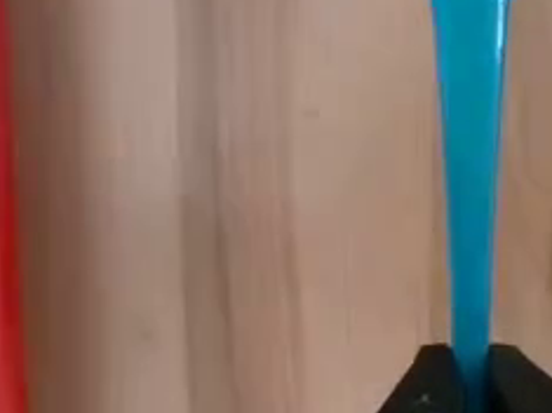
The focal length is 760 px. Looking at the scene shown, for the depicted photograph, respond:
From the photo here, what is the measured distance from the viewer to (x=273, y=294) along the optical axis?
0.144 meters

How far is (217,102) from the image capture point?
141 mm

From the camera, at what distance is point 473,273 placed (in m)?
0.095

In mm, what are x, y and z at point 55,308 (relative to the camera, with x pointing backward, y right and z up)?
(-150, -41, -19)

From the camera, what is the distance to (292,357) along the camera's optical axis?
0.145 meters

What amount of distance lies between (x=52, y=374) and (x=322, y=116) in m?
0.072

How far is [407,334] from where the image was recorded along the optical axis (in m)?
0.141

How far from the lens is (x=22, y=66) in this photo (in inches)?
5.71

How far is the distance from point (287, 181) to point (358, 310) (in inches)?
1.08

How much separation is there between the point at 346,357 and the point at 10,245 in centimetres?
6.1

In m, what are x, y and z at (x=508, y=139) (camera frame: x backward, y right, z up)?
(-0.134, 0.042, 0.012)

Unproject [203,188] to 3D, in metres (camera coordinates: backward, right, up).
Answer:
(-0.143, -0.013, 0.003)

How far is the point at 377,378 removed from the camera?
14.3 cm

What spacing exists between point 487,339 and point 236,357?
0.208 ft

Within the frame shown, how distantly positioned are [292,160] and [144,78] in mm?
30

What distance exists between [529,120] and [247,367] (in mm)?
70

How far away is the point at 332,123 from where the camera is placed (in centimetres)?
13.8

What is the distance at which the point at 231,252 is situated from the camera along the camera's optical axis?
0.144m
